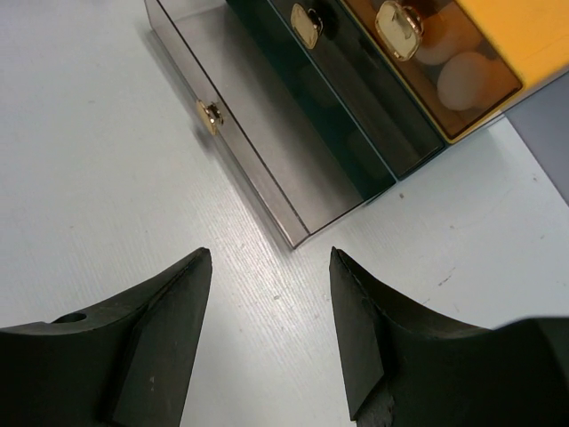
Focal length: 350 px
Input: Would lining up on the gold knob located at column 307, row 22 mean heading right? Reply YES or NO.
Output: YES
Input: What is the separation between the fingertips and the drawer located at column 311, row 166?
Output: It's 27.9 centimeters.
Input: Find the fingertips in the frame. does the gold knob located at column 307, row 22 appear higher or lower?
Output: In the frame, the gold knob located at column 307, row 22 appears higher than the fingertips.
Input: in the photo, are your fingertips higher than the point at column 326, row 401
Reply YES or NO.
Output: YES.
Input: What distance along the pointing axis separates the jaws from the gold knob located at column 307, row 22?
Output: Approximately 25.2 centimeters.
